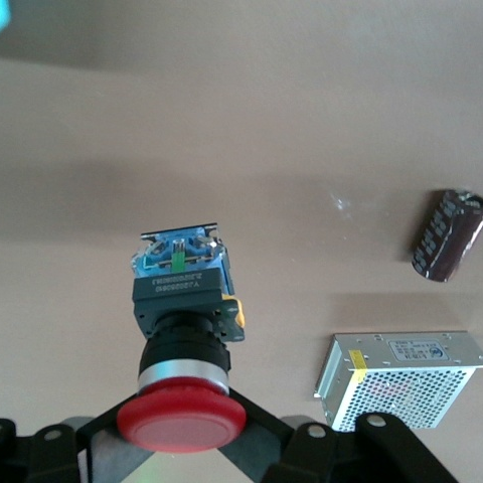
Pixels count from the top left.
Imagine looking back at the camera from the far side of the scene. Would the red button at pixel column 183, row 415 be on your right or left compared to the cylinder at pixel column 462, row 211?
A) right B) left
A
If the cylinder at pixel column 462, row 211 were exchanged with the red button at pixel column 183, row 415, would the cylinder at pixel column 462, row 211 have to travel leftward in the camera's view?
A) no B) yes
B
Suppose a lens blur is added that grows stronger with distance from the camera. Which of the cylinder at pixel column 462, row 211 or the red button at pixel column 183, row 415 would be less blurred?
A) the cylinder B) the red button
B
